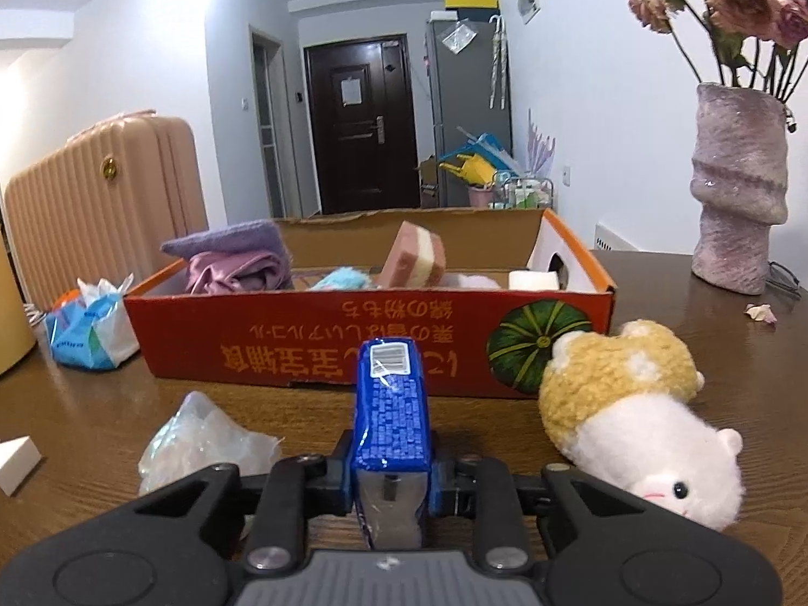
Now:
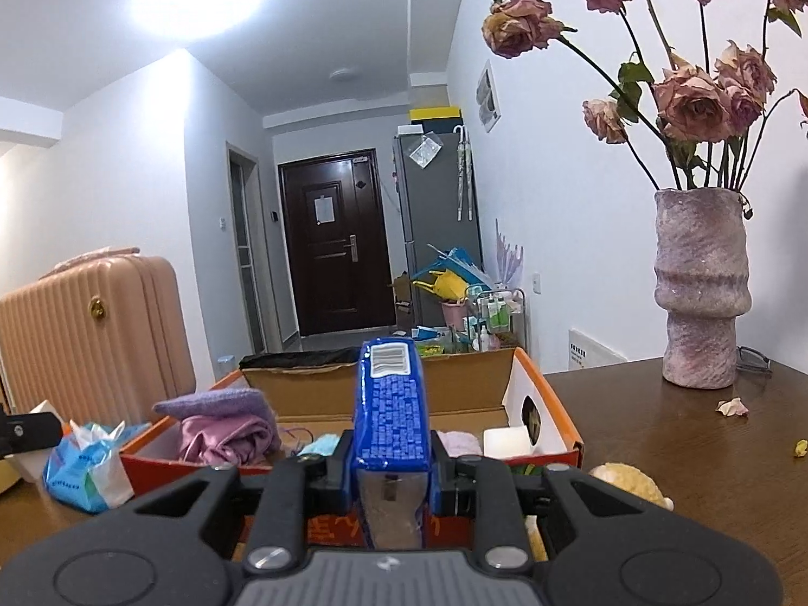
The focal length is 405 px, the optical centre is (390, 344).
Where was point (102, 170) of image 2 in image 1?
[117, 61]
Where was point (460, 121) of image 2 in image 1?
[497, 12]
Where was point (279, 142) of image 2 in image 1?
[305, 26]
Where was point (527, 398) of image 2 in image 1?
[556, 255]
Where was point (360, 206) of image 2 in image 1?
[388, 89]
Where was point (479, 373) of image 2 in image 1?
[505, 229]
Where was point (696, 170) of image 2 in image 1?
[741, 70]
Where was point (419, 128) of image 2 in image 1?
[453, 14]
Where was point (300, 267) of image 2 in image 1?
[324, 148]
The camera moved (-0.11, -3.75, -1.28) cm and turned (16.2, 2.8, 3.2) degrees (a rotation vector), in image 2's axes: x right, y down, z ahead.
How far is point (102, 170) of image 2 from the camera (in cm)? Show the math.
Same point in image 1: (117, 61)
Lens distortion: too large to triangulate
Depth ≈ 225.9 cm
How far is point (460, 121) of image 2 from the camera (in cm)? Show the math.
Same point in image 1: (497, 12)
Lens distortion: too large to triangulate
Depth ≈ 268.7 cm
